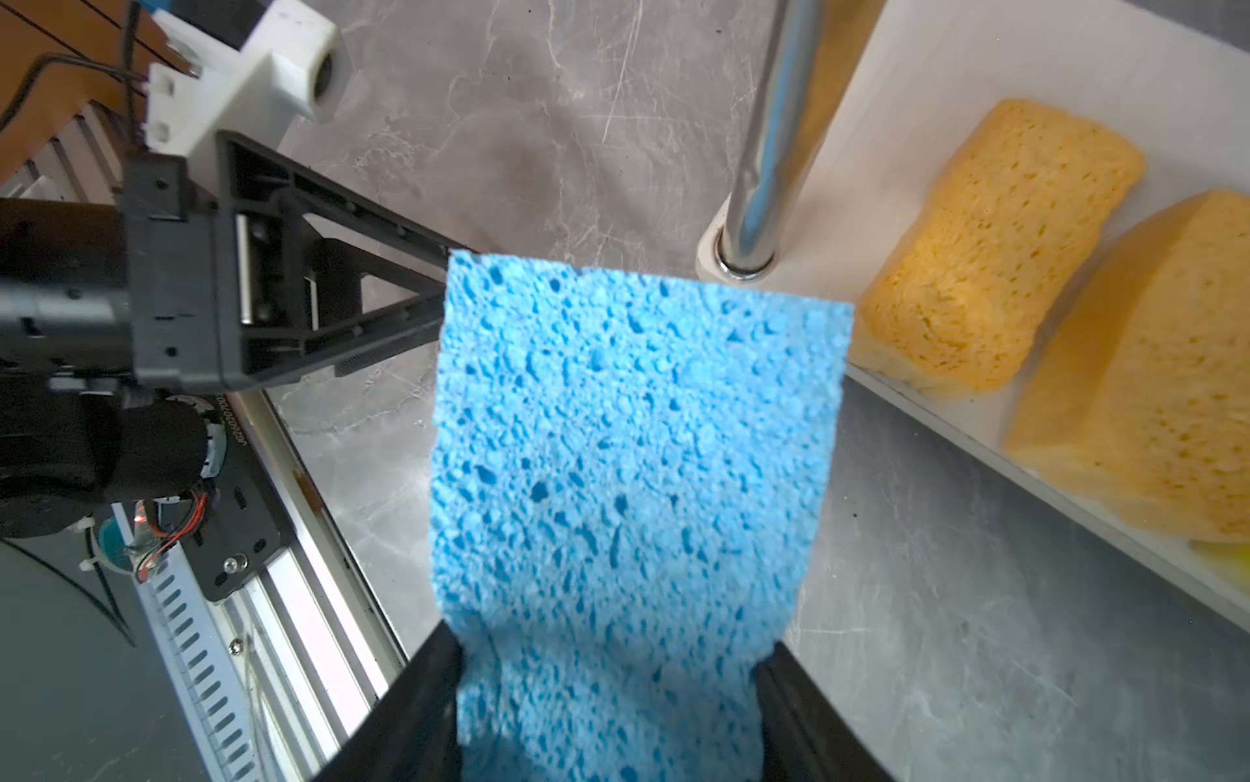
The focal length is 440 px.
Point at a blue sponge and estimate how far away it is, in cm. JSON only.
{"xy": [629, 440], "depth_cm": 8.1}
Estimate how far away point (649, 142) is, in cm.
29.6
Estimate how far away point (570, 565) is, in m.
0.082
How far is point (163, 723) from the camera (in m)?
0.300
